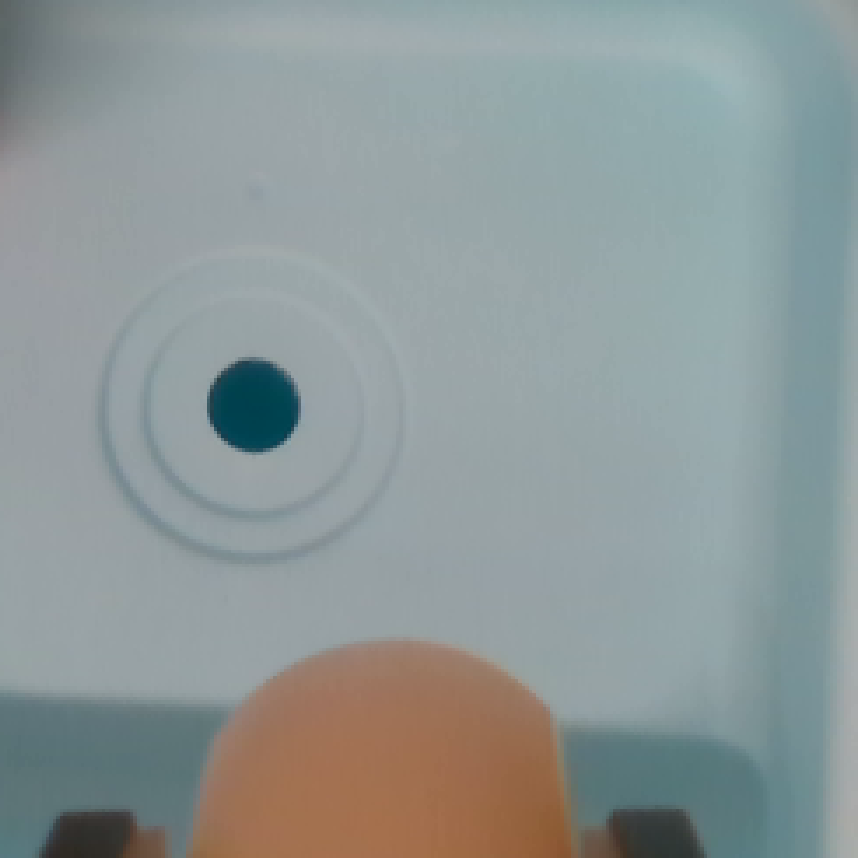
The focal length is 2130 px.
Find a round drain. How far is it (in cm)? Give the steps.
Position in the image: (253, 400)
Endpoints: (253, 253), (253, 555)
Apparent size = 555 - 253 = 302 px
Real size ≈ 5.8 cm
Depth = focal length × real size / apparent size = 2130 × 5.8 / 302 = 40.9 cm
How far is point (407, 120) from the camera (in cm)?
40.8
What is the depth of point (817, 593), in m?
0.362
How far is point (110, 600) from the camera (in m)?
0.413
